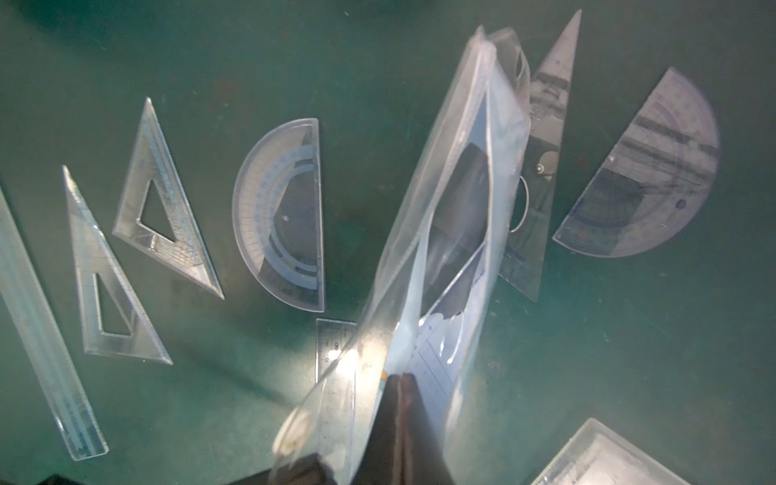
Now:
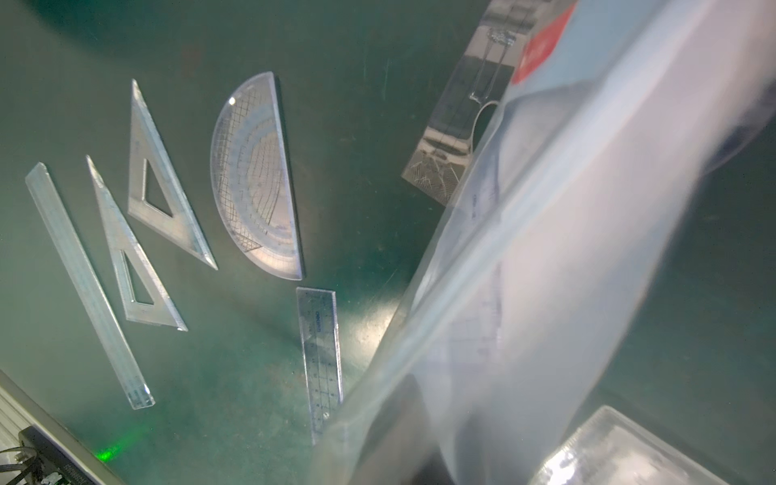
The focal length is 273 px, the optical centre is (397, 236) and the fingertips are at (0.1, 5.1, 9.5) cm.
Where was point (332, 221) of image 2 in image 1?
[362, 258]
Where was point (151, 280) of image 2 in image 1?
[132, 308]
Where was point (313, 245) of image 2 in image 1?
[340, 280]
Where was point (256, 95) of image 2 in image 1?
[297, 136]
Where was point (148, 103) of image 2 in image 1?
[161, 123]
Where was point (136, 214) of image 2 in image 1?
[125, 234]
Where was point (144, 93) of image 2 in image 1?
[158, 112]
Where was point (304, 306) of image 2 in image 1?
[323, 337]
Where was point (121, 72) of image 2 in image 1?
[133, 87]
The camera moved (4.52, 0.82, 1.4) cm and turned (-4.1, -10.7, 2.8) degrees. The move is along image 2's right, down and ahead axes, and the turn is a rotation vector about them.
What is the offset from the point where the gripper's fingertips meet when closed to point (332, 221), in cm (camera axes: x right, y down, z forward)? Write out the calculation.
Match in image 1: (362, 258)
Lens distortion: small
Corrected for the turn = (362, 258) rotated by (4.1, 10.7, -2.8) degrees = (414, 239)
Shift in x = 414 − 332 = 82 px
Pixels from centre = 414 − 397 = 17 px
Depth = (focal length × move right − pixels from centre × move ahead) / shift = (273 × 4.52 − 17 × 1.4) / 82 = (1233.96 − 23.8) / 82 = 1210.16 / 82 = 14.8 cm
Right of the camera = (x − centre x) × depth / focal length = (332 − 397) × 14.8 / 273 = -3.5 cm
Down from the camera = (y − centre y) × depth / focal length = (221 − 236) × 14.8 / 273 = -0.8 cm
Offset = (right, down, depth) − fingertips = (-3.5, -0.8, 14.8) − (0.1, 5.1, 9.5) = (-3.6, -5.9, 5.3) cm
Between the fingers? no
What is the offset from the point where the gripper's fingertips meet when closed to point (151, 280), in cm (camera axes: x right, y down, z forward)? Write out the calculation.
Match in image 1: (132, 308)
Lens distortion: small
Corrected for the turn = (132, 308) rotated by (4.1, 10.7, -2.8) degrees = (222, 289)
Shift in x = 222 − 151 = 71 px
Pixels from centre = 222 − 397 = -175 px
Depth = (focal length × move right − pixels from centre × move ahead) / shift = (273 × 4.52 − (-175) × 1.4) / 71 = (1233.96 − (-245)) / 71 = 1478.96 / 71 = 20.8 cm
Right of the camera ≈ -18.9 cm
Down from the camera ≈ 3.2 cm
Offset = (right, down, depth) − fingertips = (-18.9, 3.2, 20.8) − (0.1, 5.1, 9.5) = (-19.0, -1.9, 11.3) cm
Between the fingers? no
